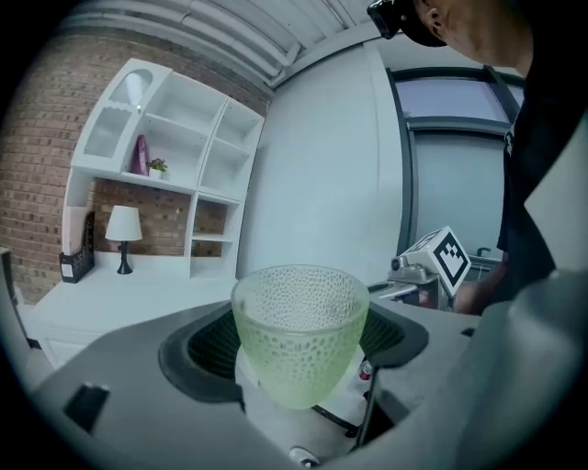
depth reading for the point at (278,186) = 95 cm
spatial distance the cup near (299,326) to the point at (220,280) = 82 cm
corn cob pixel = no corn cob visible
